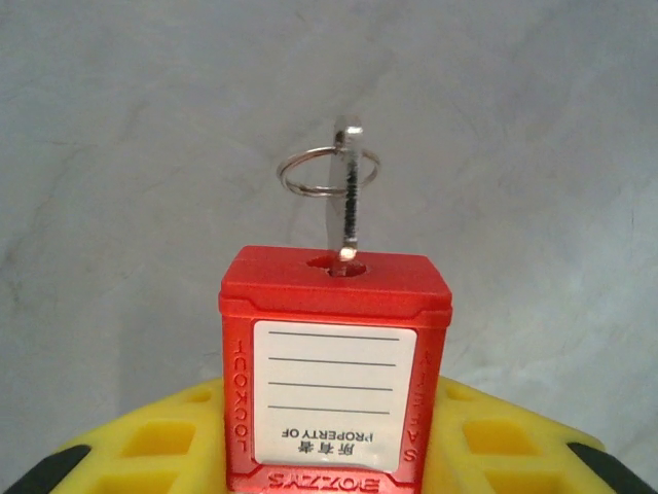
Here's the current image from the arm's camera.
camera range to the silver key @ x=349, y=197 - 7.4 centimeters.
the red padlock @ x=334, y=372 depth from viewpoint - 6.8 centimeters.
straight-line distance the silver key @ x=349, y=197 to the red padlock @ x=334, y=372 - 3.1 centimeters.
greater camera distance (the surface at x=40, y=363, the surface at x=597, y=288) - The surface at x=597, y=288.
